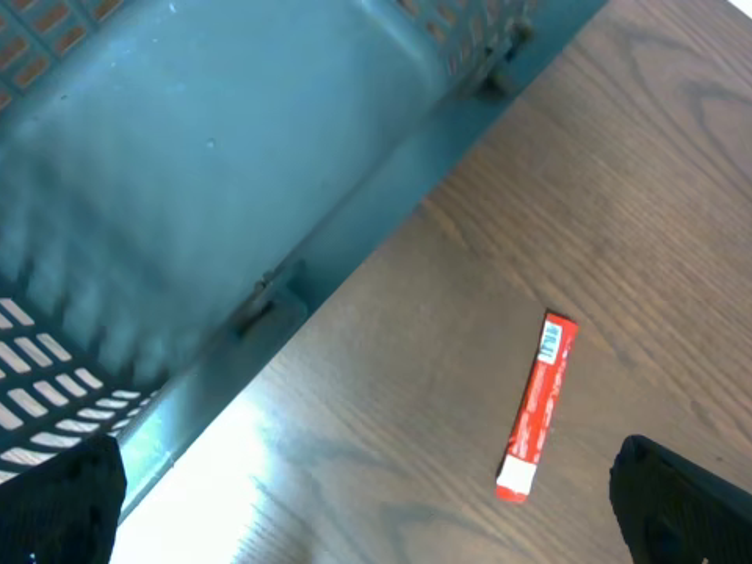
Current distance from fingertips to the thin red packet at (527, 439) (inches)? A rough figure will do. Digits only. 15
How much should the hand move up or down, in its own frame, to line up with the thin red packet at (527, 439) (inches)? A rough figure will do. 9 down
